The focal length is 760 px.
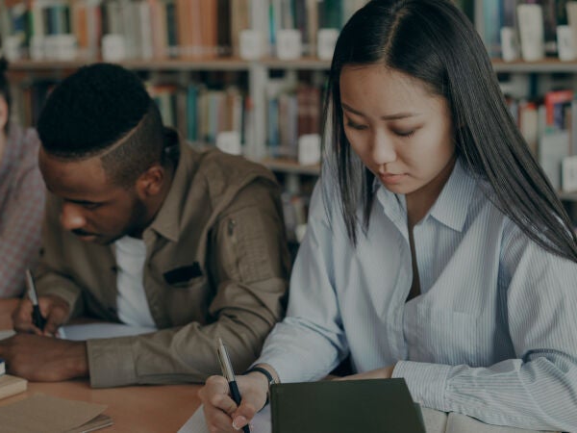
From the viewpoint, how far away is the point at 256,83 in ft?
10.2

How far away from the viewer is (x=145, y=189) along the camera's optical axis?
148cm

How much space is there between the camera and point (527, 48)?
7.98 feet

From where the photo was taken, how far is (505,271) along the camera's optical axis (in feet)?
3.79

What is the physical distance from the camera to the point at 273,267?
1422 mm

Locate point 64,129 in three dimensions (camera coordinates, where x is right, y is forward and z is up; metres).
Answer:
(-0.40, 1.36, 0.16)

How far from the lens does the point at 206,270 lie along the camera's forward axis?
58.6 inches

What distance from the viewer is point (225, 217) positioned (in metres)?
1.44

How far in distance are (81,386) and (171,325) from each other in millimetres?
314

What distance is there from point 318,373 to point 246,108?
6.71ft

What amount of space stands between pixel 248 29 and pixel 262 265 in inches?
74.4

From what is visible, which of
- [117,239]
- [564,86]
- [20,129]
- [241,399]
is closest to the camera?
[241,399]

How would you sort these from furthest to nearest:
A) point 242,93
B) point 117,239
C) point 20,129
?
point 242,93 > point 20,129 > point 117,239

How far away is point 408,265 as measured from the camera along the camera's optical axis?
1269 millimetres

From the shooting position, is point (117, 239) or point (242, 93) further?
point (242, 93)

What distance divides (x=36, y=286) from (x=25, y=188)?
1.13ft

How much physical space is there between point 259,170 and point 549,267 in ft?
2.12

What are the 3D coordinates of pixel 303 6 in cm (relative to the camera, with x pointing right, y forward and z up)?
(6, 294, 81)

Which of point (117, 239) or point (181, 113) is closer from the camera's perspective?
point (117, 239)

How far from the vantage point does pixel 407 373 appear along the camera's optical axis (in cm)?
111

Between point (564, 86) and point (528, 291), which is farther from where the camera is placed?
point (564, 86)

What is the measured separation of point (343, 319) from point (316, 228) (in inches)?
6.6

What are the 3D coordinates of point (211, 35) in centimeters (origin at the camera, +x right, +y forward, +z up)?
(-33, 326, 78)
